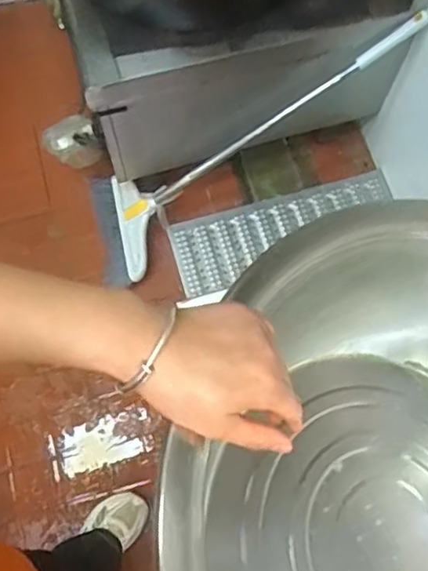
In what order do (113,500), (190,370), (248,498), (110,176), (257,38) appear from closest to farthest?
(190,370) < (248,498) < (257,38) < (113,500) < (110,176)

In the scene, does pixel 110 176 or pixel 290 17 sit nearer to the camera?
pixel 290 17

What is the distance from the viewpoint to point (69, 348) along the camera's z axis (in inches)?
14.81

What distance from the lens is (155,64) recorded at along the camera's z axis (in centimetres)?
117.1

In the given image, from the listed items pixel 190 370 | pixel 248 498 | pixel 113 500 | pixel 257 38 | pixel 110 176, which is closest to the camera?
pixel 190 370

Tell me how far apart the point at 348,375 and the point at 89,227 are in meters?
1.083

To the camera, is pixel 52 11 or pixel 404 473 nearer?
pixel 404 473

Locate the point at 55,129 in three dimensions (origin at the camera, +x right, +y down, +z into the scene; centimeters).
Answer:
(-38.1, -37.6, 148.3)

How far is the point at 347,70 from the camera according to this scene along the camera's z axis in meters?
1.293

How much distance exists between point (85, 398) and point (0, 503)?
0.305 meters

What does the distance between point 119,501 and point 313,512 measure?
2.718 feet

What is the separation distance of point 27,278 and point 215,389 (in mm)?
134

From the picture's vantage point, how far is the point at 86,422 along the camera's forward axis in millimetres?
1466

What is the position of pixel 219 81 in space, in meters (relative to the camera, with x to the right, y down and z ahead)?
(0.010, -0.418, 1.258)

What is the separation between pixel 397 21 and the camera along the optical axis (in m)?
1.222

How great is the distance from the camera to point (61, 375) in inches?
57.85

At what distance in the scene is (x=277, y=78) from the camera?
1301 millimetres

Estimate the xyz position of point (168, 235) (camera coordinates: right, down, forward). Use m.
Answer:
(-0.114, -0.126, 1.564)

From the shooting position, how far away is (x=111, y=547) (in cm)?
129.3

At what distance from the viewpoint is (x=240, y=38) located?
120.5 cm

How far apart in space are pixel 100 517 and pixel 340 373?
846mm

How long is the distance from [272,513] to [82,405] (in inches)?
36.37

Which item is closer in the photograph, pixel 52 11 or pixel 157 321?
pixel 157 321
